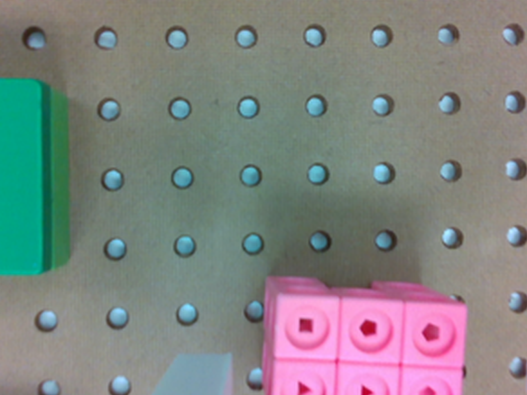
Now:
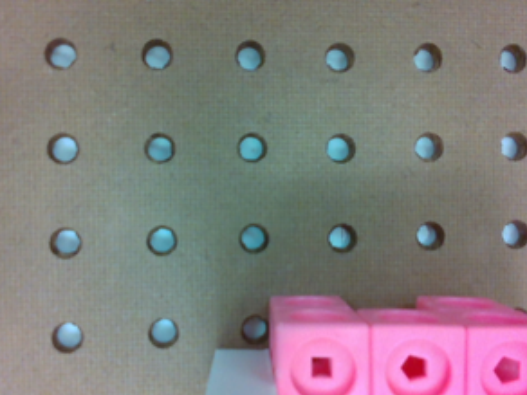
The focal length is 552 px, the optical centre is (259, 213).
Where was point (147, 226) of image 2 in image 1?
[242, 233]
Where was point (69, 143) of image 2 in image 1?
[185, 173]
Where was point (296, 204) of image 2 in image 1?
[351, 215]
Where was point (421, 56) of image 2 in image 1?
[444, 102]
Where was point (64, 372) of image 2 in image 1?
[185, 339]
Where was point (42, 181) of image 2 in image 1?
[167, 201]
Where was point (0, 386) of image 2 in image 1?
[140, 349]
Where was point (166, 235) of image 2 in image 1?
[256, 239]
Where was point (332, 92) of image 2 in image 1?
[378, 131]
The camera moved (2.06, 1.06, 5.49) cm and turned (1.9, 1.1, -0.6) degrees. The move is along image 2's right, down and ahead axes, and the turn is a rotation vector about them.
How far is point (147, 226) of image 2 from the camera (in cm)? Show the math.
Same point in image 1: (242, 233)
Lens distortion: small
Without the rotation = (242, 233) rotated by (-1.9, -1.1, 0.6) degrees = (231, 251)
Disparity in x = 231 − 147 = 84 px
Pixels from centre = 231 − 259 = -28 px
Depth = (focal length × move right − pixels from centre × move ahead) ÷ disparity = (552 × 2.06 − (-28) × 5.49) ÷ 84 = (1137.12 − (-153.72)) ÷ 84 = 1290.84 ÷ 84 = 15.4 cm
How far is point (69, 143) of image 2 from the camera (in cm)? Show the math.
Same point in image 1: (185, 173)
Lens distortion: small
Without the rotation = (185, 173) rotated by (-1.9, -1.1, 0.6) degrees = (175, 190)
Disparity in x = 175 − 69 = 106 px
Pixels from centre = 175 − 259 = -84 px
Depth = (focal length × move right − pixels from centre × move ahead) ÷ disparity = (552 × 2.06 − (-84) × 5.49) ÷ 106 = (1137.12 − (-461.16)) ÷ 106 = 1598.28 ÷ 106 = 15.1 cm
